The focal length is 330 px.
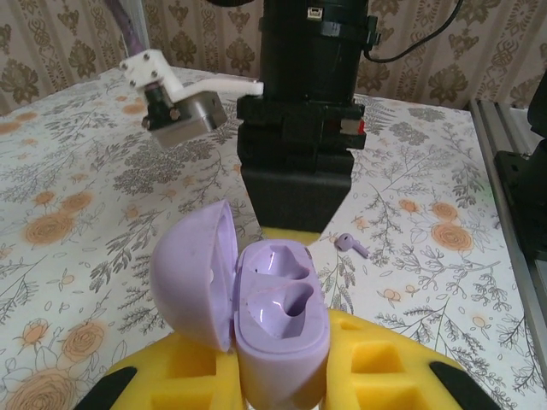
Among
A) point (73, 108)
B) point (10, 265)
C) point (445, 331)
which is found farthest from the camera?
point (73, 108)

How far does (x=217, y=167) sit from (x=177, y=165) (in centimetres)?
5.1

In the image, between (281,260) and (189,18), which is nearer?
(281,260)

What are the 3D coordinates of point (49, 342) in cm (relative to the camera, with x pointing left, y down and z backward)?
(16.2, 9.8, -23.6)

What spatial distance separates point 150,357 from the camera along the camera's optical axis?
0.07m

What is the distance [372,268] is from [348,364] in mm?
248

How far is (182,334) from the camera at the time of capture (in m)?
0.06

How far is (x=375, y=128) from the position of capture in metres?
0.51

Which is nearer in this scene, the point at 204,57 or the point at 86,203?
the point at 86,203

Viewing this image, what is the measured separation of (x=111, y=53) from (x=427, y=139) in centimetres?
67.7

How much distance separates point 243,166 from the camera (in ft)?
0.59

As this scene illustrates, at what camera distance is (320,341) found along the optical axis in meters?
0.06

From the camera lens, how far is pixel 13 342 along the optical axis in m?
0.23

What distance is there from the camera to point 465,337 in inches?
9.78

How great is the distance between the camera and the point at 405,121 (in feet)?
1.76

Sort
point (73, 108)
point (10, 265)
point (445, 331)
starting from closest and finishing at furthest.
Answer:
point (445, 331) < point (10, 265) < point (73, 108)

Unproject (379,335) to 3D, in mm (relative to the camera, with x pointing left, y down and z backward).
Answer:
(-22, 28, -72)

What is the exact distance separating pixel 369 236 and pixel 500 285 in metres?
0.12

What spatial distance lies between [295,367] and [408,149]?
1.498 ft

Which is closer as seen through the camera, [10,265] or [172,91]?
[172,91]

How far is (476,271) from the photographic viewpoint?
0.30m

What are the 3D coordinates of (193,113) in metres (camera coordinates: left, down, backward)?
(0.047, -0.052, -0.187)

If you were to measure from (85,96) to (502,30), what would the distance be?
0.71m
